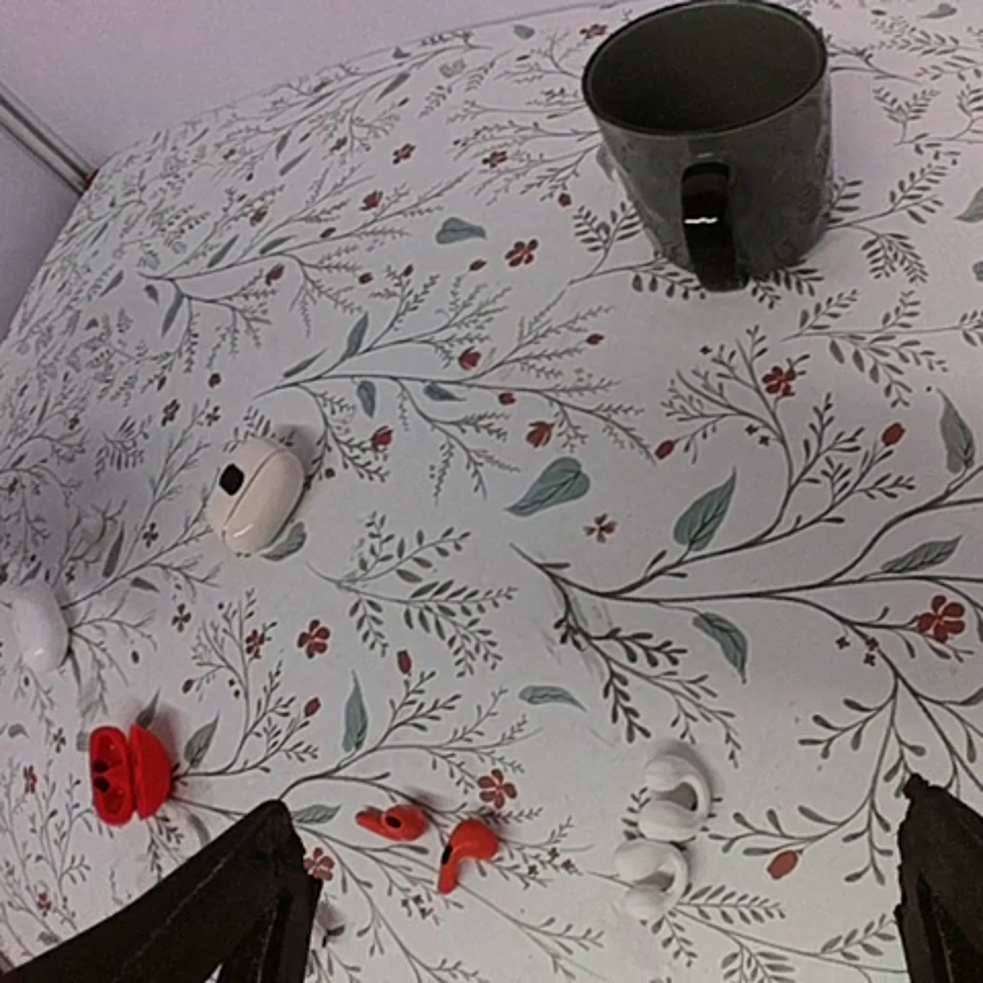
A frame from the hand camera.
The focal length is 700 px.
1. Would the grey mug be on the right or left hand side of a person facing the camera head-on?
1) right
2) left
2
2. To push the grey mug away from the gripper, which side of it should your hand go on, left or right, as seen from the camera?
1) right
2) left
2
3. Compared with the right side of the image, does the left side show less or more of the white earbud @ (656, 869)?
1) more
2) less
2
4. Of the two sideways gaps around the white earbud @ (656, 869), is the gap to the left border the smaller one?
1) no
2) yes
1
